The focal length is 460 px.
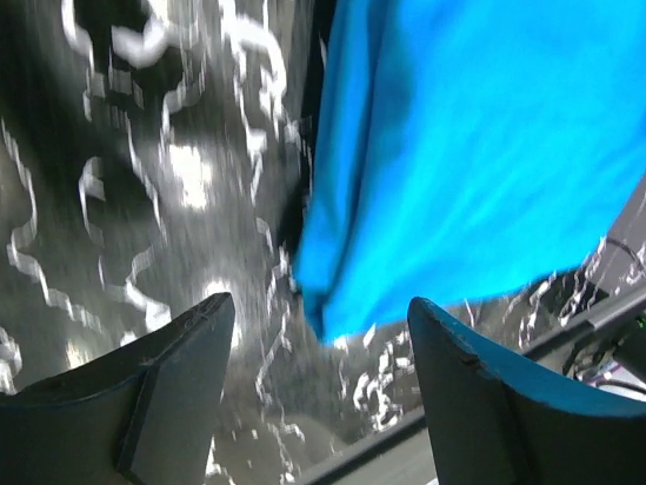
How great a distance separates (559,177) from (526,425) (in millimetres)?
198

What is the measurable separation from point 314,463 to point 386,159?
0.856 feet

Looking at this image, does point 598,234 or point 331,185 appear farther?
point 598,234

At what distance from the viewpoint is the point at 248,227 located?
0.190 metres

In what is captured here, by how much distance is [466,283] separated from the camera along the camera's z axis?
9.40 inches

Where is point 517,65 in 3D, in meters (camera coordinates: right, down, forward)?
(0.072, -0.066, 0.169)

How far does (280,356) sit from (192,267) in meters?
0.084

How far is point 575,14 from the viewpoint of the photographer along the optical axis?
6.90 inches

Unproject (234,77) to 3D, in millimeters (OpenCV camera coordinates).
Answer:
(-29, -55, 153)

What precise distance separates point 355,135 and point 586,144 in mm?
138

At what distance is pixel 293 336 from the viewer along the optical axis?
242 mm

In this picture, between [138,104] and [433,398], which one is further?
[138,104]

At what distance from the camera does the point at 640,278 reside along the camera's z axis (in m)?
0.493

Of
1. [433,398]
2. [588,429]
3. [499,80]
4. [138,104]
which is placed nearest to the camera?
[588,429]

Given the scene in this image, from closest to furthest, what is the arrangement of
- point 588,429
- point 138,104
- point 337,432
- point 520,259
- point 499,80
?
point 588,429 < point 138,104 < point 499,80 < point 520,259 < point 337,432

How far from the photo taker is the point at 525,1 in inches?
6.19

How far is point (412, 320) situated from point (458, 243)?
3.04 inches

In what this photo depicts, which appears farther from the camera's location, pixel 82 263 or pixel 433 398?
pixel 82 263

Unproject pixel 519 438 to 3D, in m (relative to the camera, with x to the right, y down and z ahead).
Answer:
(0.030, 0.030, 0.068)

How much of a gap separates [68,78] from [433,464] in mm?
468

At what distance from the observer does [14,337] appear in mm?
163

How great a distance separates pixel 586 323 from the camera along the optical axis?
1.582 ft

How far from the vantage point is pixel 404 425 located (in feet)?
1.260
